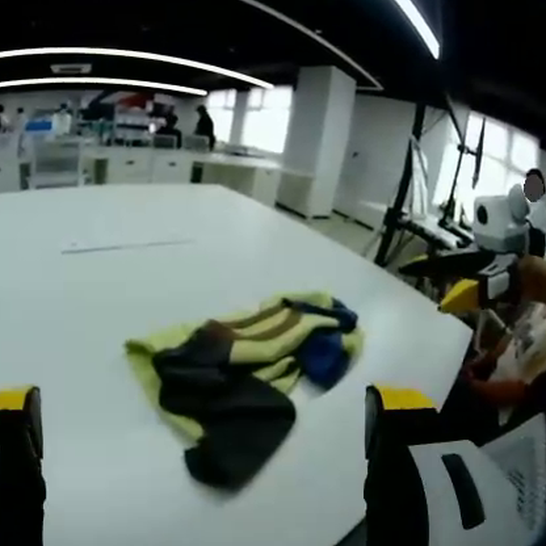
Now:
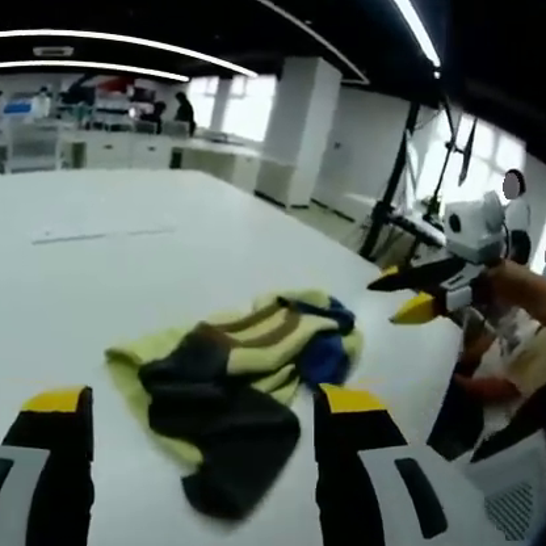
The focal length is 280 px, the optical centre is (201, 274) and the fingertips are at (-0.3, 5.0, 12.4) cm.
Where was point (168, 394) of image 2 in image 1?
[177, 379]
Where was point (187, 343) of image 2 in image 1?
[196, 336]
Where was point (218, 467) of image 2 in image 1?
[218, 443]
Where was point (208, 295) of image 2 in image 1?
[221, 297]
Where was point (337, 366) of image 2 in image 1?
[336, 361]
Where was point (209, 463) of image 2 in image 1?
[209, 439]
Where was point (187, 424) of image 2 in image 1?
[192, 405]
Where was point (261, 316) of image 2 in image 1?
[266, 315]
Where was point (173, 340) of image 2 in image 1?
[185, 333]
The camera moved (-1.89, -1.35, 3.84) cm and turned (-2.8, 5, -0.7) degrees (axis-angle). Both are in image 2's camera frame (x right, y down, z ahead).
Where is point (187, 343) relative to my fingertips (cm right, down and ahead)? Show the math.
Match in image 1: (196, 336)
Lens distortion: small
Corrected for the turn = (196, 336) rotated by (2.8, -5, 0.7) degrees = (171, 322)
Parallax in y = 322 - 343 = -21 px
Pixels from centre = 322 - 274 = 48 px
Depth = (focal length * move down - pixels from centre * move ahead) / parallax = (280 * (-1.35) - 48 * 3.84) / (-21) = (-378 - 184.32) / (-21) = -562.32 / (-21) = 26.8 cm
Right of the camera ~ -1.5 cm
Down from the camera ~ 6.8 cm
From the fingertips = (right, down, depth) - fingertips = (-1.5, 6.8, 26.8) - (-0.3, 5.0, 12.4) = (-1.2, 1.8, 14.4) cm
Would closing now pinch that exact spot? no
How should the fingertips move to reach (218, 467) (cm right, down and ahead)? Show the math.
Match in image 1: (218, 443)
Lens distortion: too large to triangulate
Estimated depth ~ 16.7 cm
Right of the camera ~ 1.2 cm
Down from the camera ~ 14.1 cm
From the fingertips = (right, down, depth) - fingertips = (1.2, 14.1, 16.7) - (-0.3, 5.0, 12.4) = (1.5, 9.1, 4.3) cm
Would closing now pinch that exact spot? no
